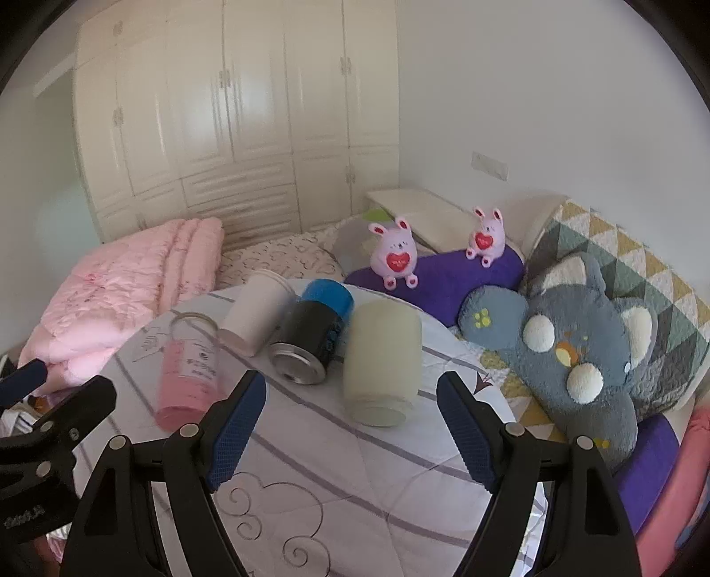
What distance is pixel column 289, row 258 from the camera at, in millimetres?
It's 1343 millimetres away.
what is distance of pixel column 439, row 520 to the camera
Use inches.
Roughly 6.3 inches from the viewpoint.
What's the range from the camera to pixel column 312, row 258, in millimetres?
About 1319 millimetres from the camera.
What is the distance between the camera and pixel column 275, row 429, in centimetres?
I'd estimate 23.7 centimetres.
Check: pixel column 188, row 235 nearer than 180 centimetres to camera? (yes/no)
yes
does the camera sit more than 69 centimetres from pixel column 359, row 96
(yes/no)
yes
